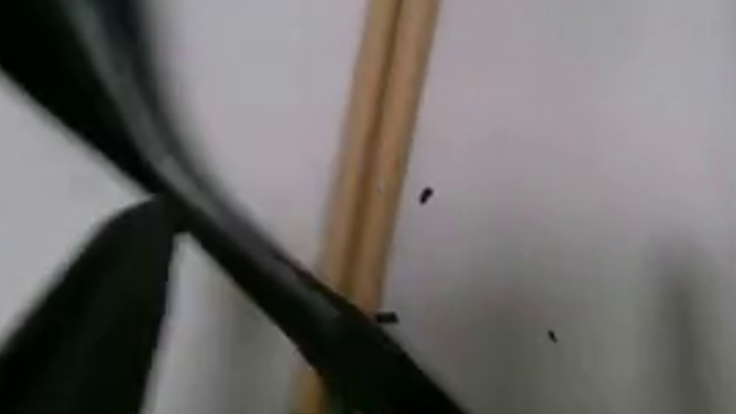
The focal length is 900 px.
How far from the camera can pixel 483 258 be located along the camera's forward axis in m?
0.18

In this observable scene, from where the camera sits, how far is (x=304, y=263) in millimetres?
180

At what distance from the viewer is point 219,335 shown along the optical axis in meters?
0.18

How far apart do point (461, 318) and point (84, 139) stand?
82 mm

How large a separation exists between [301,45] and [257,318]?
0.06 m

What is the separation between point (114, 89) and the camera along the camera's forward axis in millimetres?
174

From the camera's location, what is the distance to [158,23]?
18.0 centimetres

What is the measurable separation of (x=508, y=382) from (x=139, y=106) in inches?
3.61

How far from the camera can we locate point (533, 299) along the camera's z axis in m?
0.18

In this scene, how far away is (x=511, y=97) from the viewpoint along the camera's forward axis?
0.18m

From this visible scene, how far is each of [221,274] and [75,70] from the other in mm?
48

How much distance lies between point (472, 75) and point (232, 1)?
5.0 cm

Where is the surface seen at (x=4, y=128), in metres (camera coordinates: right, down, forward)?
(-0.071, -0.015, 0.178)

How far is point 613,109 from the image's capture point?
18.5 centimetres

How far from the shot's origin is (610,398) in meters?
0.18

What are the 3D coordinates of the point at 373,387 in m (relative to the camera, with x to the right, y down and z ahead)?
(0.001, 0.036, 0.177)

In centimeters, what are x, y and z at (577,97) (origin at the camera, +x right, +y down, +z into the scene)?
(4.3, -2.2, 18.4)
